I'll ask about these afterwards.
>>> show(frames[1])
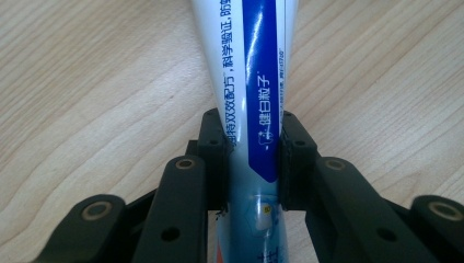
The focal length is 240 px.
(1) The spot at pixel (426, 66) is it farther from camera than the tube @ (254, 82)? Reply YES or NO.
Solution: YES.
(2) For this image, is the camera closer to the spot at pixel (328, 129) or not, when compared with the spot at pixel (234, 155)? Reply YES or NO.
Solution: NO.
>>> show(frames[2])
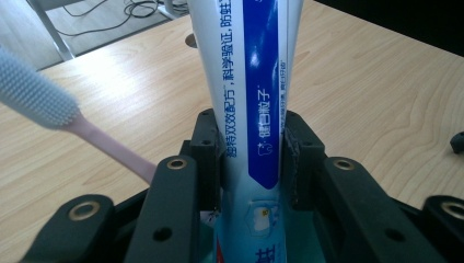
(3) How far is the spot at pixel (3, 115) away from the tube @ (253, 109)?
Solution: 32.5 centimetres.
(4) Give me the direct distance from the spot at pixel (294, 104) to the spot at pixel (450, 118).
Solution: 17.4 centimetres.
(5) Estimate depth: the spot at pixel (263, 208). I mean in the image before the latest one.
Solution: 8.6 centimetres.
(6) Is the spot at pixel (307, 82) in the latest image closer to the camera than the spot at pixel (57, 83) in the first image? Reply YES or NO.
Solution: NO.
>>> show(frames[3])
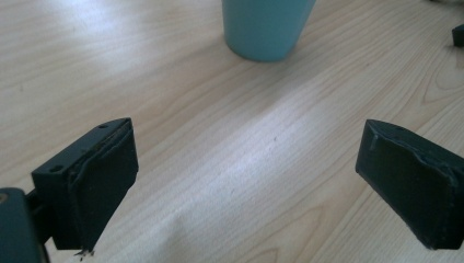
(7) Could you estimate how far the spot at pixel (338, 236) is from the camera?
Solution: 14.3 centimetres.
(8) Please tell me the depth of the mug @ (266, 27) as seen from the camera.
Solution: 19.2 centimetres.
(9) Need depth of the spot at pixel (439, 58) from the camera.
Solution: 23.7 centimetres.
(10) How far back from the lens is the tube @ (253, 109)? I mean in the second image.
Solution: 8.4 centimetres.
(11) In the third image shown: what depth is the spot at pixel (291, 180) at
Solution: 16.0 centimetres.
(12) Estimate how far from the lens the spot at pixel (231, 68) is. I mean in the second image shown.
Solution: 8.2 centimetres.
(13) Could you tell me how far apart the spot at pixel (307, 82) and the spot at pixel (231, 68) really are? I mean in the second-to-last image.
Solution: 24.4 centimetres.
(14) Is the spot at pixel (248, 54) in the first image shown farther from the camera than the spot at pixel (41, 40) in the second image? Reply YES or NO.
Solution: NO.
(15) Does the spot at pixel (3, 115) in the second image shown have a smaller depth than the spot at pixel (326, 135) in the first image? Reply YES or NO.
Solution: NO.
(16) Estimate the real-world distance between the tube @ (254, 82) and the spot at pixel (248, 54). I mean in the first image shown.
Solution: 1.0 centimetres.
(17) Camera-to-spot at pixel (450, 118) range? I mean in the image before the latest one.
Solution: 26.4 centimetres.
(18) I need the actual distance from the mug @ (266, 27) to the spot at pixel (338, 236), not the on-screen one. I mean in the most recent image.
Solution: 15.9 centimetres.
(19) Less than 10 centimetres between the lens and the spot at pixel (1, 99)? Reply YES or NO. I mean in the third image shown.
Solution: NO.
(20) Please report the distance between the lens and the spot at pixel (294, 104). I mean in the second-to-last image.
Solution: 27.8 centimetres.
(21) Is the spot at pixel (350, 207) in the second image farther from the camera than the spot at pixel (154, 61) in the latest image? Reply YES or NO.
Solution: NO.
